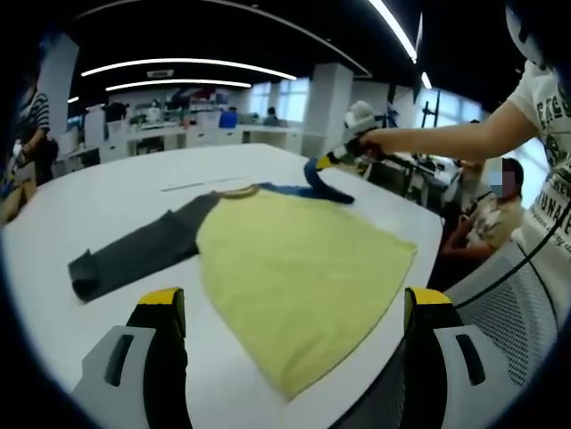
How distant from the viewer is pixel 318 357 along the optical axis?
0.149 metres

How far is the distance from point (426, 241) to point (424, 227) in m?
0.087

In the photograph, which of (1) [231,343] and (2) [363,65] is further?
(2) [363,65]

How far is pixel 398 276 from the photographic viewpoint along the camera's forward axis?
0.269m

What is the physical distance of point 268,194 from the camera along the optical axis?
0.478 metres

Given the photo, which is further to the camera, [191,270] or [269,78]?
[269,78]

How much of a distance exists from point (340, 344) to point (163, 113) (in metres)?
6.203

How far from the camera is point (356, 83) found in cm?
409.2

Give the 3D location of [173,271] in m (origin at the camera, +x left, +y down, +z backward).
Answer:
(0.167, 0.084, -0.216)

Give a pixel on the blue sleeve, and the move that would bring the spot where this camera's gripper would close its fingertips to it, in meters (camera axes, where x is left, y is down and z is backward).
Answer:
[317, 183], offset (-0.064, -0.122, -0.365)

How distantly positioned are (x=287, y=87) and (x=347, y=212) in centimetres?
563.9

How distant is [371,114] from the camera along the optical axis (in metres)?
0.366

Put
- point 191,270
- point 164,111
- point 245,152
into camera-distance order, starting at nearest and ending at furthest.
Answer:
point 191,270
point 245,152
point 164,111

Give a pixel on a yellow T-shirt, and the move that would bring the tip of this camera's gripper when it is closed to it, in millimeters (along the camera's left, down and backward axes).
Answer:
[294, 268], offset (-4, 32, -141)

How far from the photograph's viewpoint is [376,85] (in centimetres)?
374.2

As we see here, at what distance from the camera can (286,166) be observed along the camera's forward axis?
2.530 ft

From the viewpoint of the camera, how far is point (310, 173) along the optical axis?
0.478m

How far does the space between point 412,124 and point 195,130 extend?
4.282 metres

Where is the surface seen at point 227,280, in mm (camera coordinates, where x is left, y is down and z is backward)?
(87, 90, -226)

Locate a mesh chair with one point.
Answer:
[517, 295]

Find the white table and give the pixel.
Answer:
(125,192)
